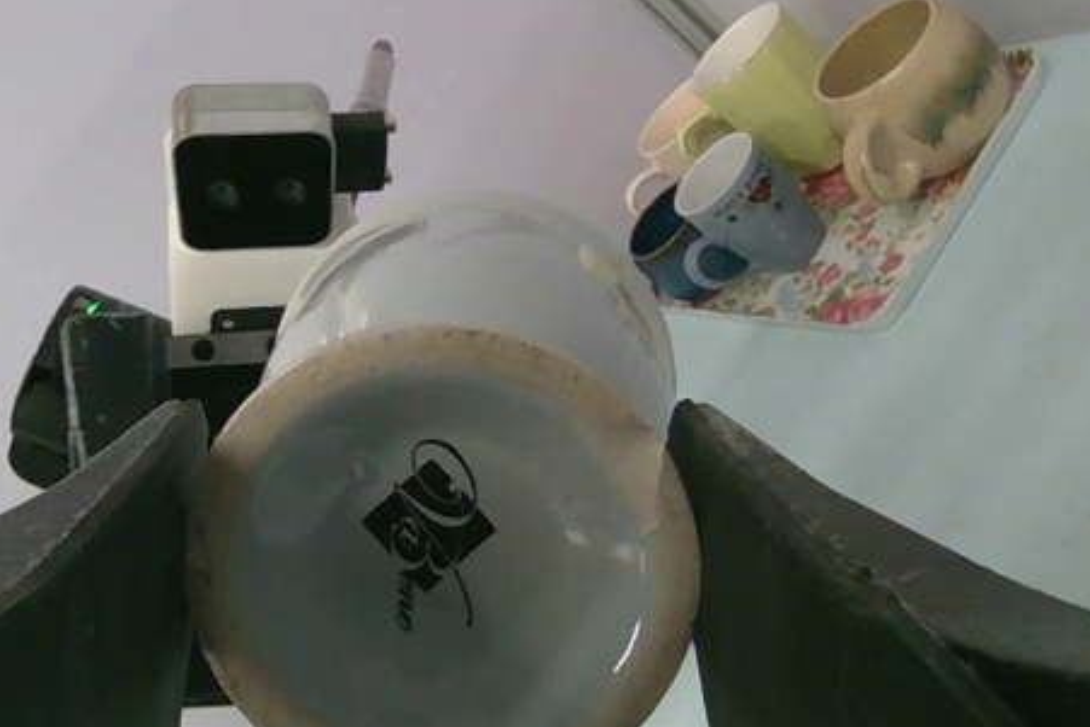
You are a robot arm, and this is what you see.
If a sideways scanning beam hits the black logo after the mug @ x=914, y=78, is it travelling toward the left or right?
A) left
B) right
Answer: A
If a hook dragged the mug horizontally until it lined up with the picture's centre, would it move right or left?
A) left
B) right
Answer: A
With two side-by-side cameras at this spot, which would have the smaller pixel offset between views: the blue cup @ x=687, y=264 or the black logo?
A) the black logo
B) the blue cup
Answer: B
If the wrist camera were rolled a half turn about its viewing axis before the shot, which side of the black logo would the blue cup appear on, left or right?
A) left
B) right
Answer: A
